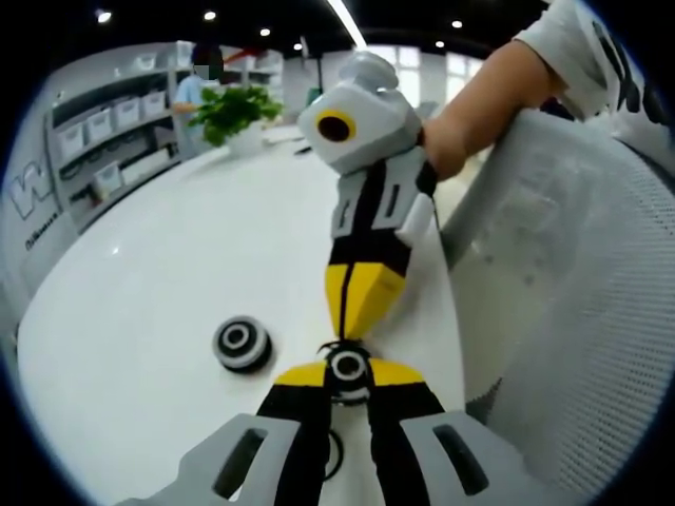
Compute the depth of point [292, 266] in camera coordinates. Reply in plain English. The camera sees point [292, 266] at a depth of 224 mm.
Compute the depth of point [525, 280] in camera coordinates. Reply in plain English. The camera sees point [525, 280] at a depth of 1158 mm.
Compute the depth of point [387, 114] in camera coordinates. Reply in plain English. The camera sees point [387, 114] at a depth of 118 mm.
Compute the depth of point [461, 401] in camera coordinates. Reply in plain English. The camera sees point [461, 401] at a depth of 110 mm.
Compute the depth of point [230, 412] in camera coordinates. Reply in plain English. The camera sees point [230, 412] at a depth of 109 mm.
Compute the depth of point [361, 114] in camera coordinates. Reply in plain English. The camera sees point [361, 114] at a depth of 122 mm.
